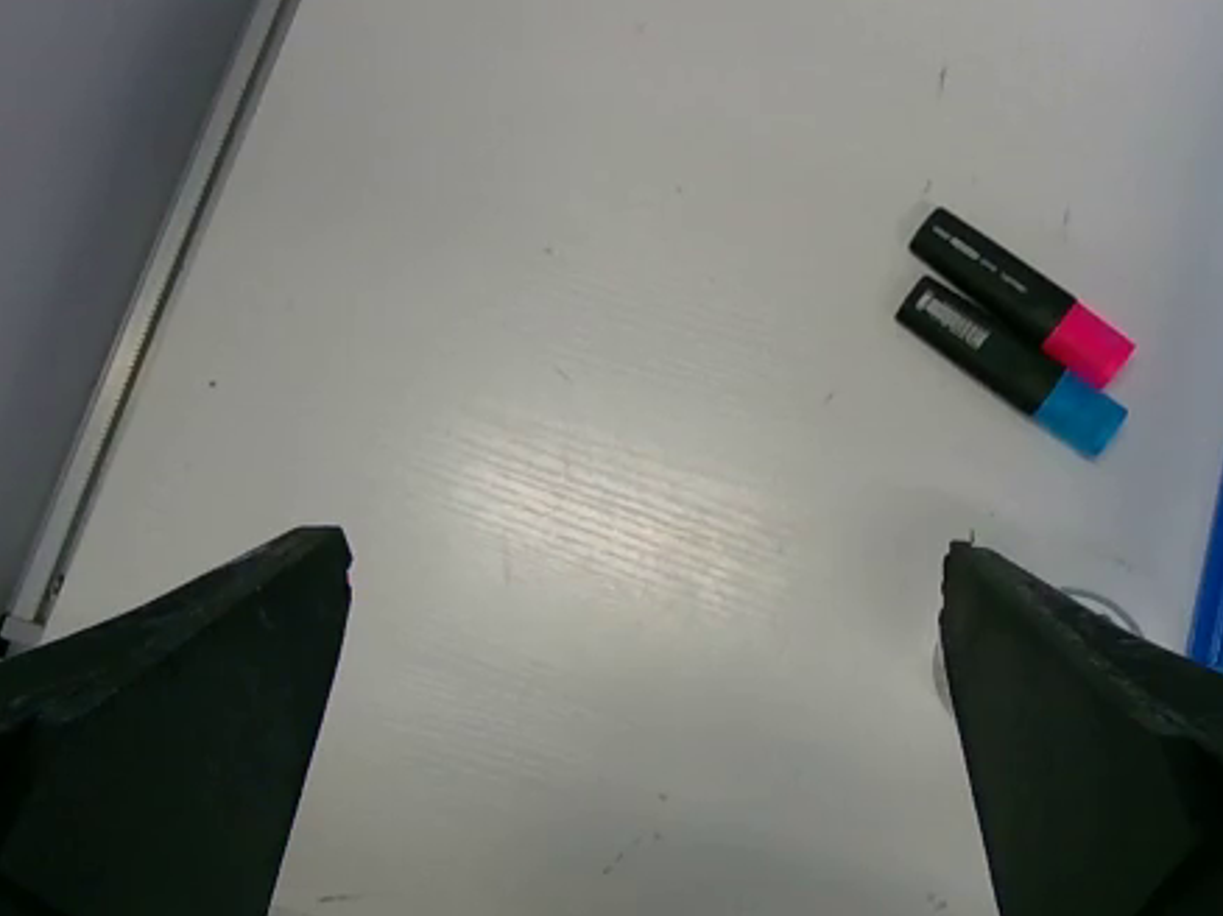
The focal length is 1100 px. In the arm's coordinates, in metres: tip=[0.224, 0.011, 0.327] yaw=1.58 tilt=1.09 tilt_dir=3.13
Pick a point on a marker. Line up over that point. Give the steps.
Marker: pixel (1031, 303)
Going straight down, the gripper lands at: (648, 634)
Error right in the image ≈ 0.162 m
Error up in the image ≈ 0.141 m
Image right, in the arm's axes = (cos(yaw), sin(yaw)) = (cos(1.58), sin(1.58)) = (-0.009, 1.000)
Image up, in the arm's axes = (-sin(yaw), cos(yaw)) = (-1.000, -0.009)
Move = error right · image right + error up · image up = 0.162 · (-0.009, 1.000) + 0.141 · (-1.000, -0.009) = (-0.142, 0.161) m
New position = tip + move = (0.224, 0.011) + (-0.142, 0.161) = (0.082, 0.172) m
Distance to move = √((-0.142)² + 0.161²) = 0.215 m
Lined up before the move (within 0.02 m)? 0.215 ≥ 0.02, so no
